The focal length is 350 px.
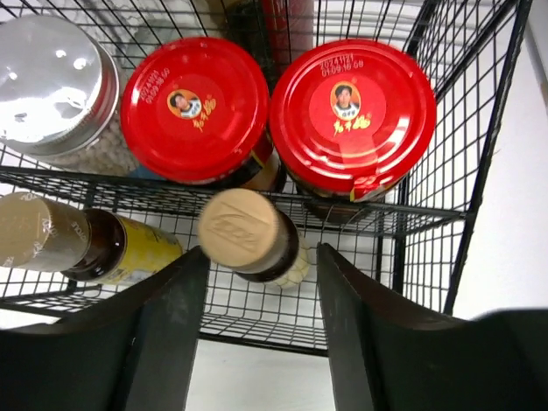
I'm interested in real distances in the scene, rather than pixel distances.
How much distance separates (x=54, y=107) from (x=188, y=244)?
184 millimetres

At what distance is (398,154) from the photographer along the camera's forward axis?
12.9 cm

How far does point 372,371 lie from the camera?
65mm

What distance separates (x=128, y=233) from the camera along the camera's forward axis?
0.179m

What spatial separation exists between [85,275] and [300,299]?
0.585 feet

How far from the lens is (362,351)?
0.071 meters

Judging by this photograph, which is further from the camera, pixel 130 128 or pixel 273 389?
pixel 273 389

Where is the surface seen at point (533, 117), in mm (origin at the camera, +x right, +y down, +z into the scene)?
(229, -78, 302)

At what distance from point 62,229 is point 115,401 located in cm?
8.5

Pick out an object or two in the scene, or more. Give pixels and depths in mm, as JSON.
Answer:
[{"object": "silver-topped shaker", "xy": [45, 86], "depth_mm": 136}]

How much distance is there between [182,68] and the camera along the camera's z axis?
0.147 m

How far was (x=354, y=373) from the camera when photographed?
8.0 centimetres

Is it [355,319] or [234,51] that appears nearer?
[355,319]

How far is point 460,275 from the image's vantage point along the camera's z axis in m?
0.150

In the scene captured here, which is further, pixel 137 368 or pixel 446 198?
pixel 446 198

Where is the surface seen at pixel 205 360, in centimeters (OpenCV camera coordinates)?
(-5.8, 13.2, 29.1)

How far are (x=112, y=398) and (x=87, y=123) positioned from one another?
110 millimetres

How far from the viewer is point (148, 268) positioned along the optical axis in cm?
20.3
